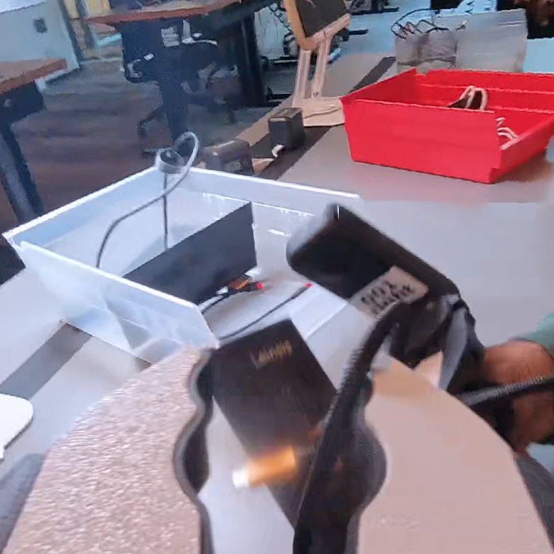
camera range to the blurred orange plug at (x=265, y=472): 14.9 cm
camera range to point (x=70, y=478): 8.4 cm
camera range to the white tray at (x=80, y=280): 51.7 cm
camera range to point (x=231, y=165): 102.7 cm
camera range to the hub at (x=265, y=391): 15.4 cm
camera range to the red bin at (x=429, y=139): 92.3 cm
